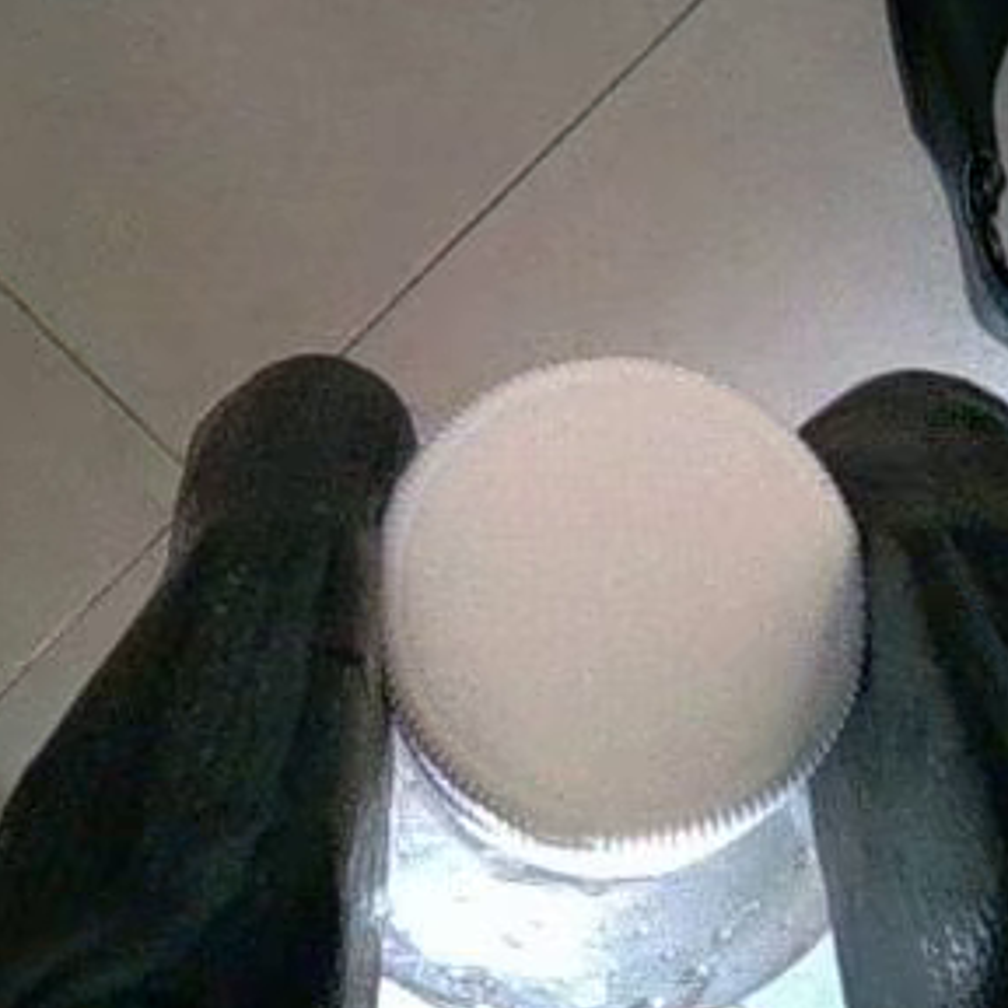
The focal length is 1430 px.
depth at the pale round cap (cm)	8.0
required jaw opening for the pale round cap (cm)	2.6
